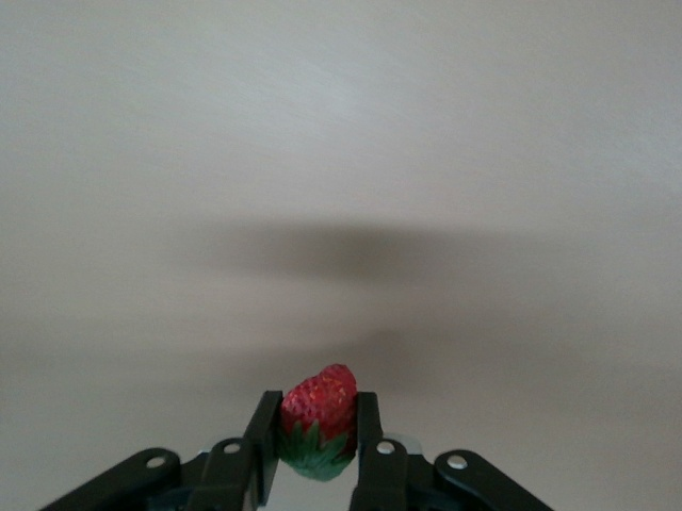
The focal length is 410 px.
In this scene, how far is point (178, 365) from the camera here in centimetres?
25.6

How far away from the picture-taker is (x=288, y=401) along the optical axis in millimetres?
143

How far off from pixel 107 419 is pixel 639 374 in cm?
34.2

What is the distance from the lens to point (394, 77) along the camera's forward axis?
22.0 centimetres

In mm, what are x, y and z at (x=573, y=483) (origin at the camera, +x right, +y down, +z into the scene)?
(155, 152, 277)

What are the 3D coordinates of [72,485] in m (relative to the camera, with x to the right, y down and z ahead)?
(-0.182, 0.152, 0.275)

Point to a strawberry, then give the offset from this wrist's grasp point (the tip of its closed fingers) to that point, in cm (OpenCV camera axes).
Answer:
[320, 410], offset (0.2, -1.1, -2.4)

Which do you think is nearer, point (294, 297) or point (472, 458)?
point (472, 458)

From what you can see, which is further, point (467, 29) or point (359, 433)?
point (467, 29)

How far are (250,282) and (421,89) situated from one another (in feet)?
0.474

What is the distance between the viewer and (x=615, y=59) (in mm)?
218

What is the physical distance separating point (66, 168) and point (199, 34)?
0.346 feet

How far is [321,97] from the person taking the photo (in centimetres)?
22.2

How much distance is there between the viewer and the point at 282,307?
24.8 centimetres

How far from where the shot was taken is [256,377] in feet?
0.846

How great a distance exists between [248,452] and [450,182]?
17.5 centimetres

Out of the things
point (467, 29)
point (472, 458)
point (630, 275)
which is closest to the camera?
point (472, 458)

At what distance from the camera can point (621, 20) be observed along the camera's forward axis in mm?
214
